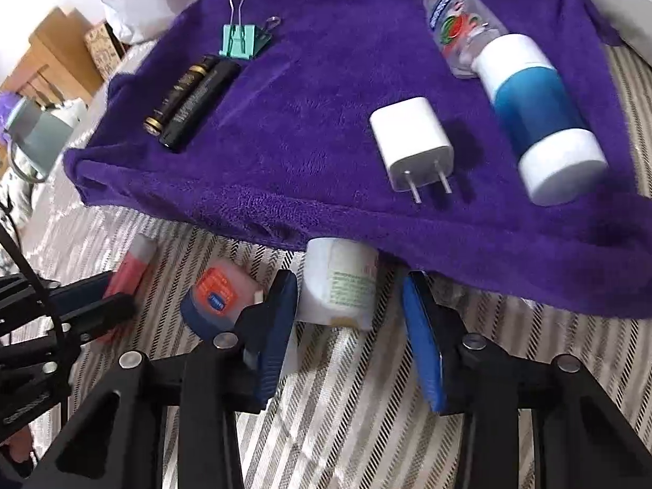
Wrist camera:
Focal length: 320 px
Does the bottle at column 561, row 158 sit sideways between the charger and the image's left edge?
no
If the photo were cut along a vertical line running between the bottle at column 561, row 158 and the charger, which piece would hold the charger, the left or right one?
left
